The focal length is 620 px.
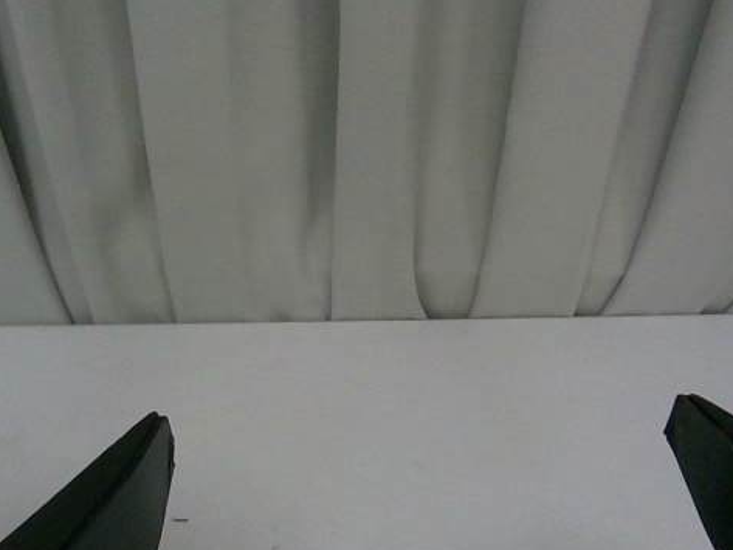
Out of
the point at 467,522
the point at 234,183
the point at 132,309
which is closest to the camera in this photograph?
the point at 467,522

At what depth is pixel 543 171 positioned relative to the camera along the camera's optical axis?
1.546ft

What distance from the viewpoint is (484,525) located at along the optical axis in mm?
386

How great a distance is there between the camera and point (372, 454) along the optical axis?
1.433 ft

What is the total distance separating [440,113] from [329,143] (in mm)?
86

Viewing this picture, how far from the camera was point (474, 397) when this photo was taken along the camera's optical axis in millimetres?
492

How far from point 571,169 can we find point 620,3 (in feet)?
0.387

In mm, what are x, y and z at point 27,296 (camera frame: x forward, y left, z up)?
(536, 302, -19)

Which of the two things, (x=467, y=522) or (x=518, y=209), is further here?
(x=518, y=209)

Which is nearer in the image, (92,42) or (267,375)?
(92,42)

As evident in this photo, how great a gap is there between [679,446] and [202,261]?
45.4 centimetres

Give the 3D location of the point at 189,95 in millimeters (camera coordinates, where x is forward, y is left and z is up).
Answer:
(423, 122, 124)

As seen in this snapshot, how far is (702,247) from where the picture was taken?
20.82 inches

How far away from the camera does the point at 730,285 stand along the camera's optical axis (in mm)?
575

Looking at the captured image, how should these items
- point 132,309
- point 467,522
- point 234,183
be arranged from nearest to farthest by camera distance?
point 467,522 → point 234,183 → point 132,309

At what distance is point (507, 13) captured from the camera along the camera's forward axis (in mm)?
424

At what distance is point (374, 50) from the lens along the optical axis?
0.412 meters

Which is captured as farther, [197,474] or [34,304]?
[34,304]

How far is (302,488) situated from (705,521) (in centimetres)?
34.5

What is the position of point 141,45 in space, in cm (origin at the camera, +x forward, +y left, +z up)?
(39.9, 14.8, 15.1)

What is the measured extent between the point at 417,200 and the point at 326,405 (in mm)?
178

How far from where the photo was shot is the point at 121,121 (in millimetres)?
450

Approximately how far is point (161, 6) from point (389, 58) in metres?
0.151
